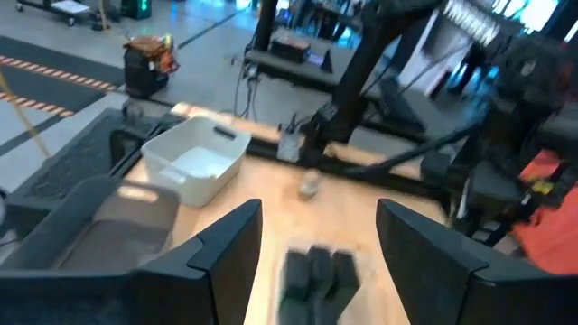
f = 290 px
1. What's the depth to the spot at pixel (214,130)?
66.6 cm
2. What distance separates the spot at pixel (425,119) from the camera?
102.9 cm
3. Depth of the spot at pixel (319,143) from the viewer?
74.1 cm
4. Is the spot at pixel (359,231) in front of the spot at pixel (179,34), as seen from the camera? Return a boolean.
true
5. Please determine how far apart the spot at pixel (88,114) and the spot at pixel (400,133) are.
221.9 cm
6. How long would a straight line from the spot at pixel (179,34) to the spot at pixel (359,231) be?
445.7 cm
